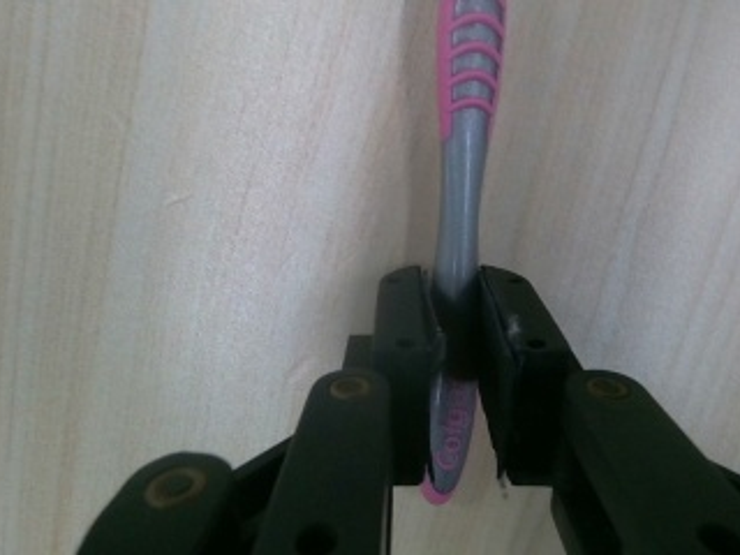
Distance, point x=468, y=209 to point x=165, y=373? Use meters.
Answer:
0.078
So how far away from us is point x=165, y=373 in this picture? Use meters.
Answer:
0.117
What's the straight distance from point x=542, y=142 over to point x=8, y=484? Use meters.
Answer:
0.144
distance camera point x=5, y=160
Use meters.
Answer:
0.108
